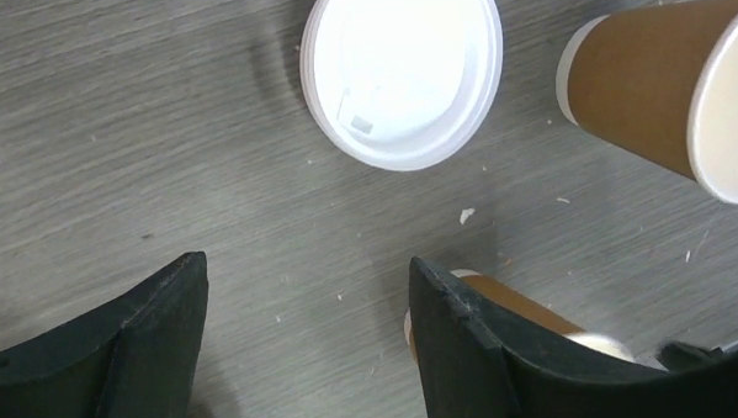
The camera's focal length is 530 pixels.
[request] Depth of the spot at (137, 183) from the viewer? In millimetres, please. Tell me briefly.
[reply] From where the picture was taken, the spot at (137, 183) is about 227 millimetres away.
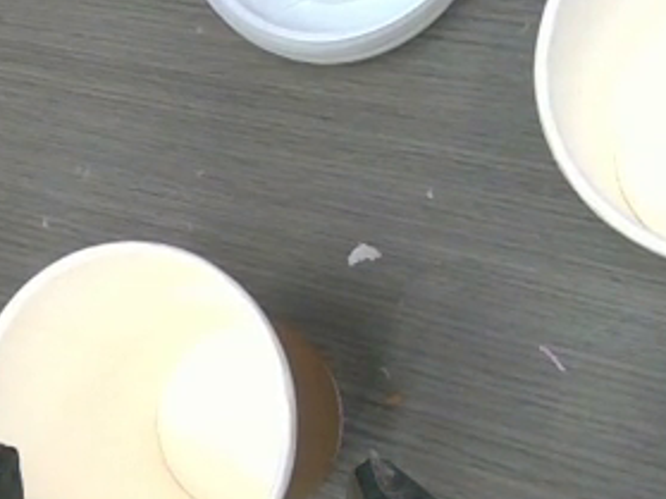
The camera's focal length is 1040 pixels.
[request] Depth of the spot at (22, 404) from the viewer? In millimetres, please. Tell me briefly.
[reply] From where the picture was taken, the spot at (22, 404) is about 269 millimetres away.
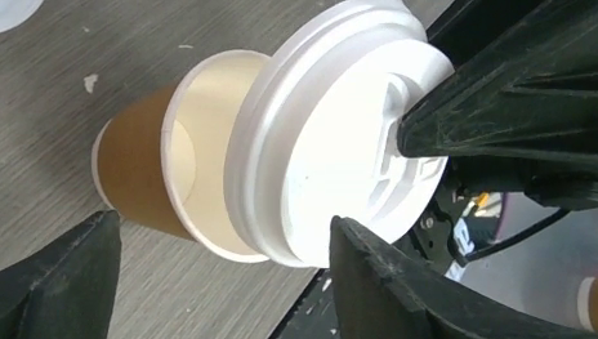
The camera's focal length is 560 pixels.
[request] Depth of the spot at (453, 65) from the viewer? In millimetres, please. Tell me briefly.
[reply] From where the picture was taken, the spot at (453, 65) is about 201 millimetres away.
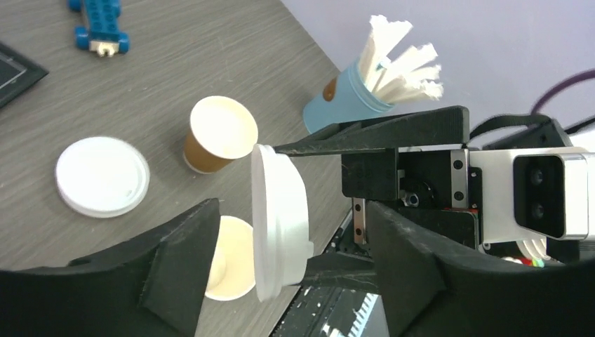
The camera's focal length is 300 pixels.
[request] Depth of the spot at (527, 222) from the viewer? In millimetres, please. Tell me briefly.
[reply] From where the picture was taken, the spot at (527, 222) is about 168 millimetres away.
